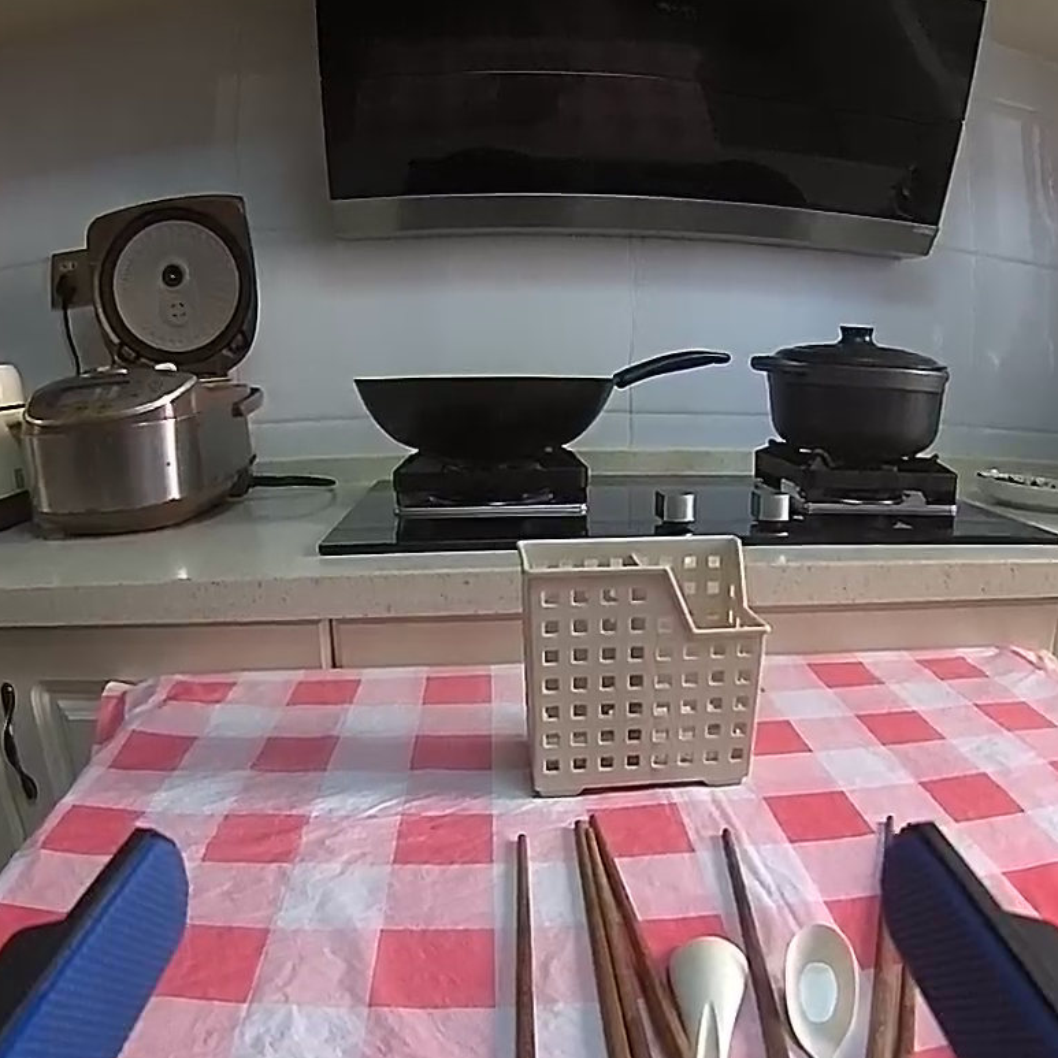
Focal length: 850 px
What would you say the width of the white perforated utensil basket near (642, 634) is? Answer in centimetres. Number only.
14.9
